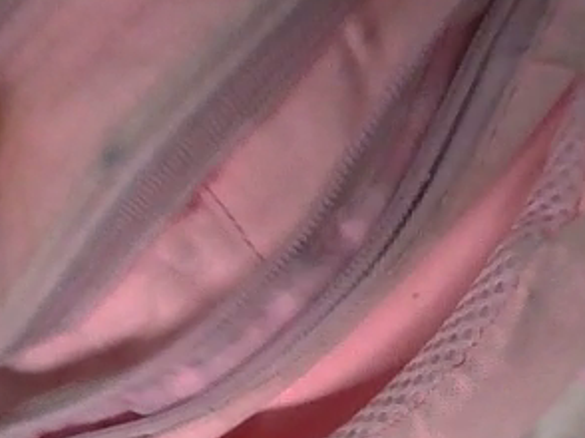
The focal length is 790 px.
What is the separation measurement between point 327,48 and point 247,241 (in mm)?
43

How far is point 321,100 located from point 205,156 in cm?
2.7

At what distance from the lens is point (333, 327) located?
0.143 m

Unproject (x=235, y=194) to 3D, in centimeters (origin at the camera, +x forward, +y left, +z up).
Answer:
(16.8, 1.2, 0.5)

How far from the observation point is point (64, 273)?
17.3 cm

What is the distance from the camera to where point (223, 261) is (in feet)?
0.557

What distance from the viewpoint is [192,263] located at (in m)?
0.173

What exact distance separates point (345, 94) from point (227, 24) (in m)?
0.027

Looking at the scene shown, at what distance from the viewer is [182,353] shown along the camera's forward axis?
0.164 m

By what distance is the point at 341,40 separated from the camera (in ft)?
0.530

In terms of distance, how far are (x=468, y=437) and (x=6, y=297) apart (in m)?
0.111

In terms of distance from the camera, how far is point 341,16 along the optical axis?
0.160 m

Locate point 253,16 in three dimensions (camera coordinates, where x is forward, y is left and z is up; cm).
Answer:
(15.3, 0.8, 3.9)

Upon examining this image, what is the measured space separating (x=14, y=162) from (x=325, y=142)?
75mm

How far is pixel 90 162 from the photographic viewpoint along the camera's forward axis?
0.545ft

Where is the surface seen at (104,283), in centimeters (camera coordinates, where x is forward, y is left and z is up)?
(18.3, 4.4, -1.5)

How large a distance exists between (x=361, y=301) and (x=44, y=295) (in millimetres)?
77

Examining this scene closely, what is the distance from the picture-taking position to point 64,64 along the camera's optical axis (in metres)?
0.176
